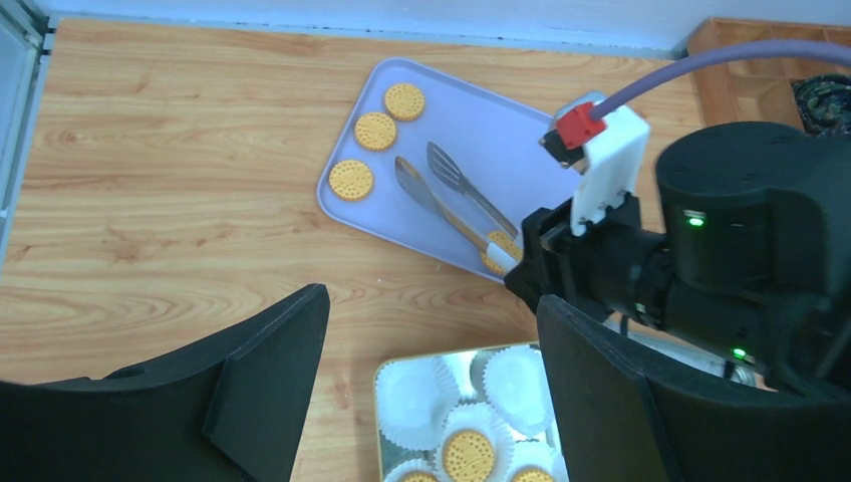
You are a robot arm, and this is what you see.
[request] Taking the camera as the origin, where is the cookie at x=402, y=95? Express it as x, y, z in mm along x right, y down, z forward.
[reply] -36, -177, 512
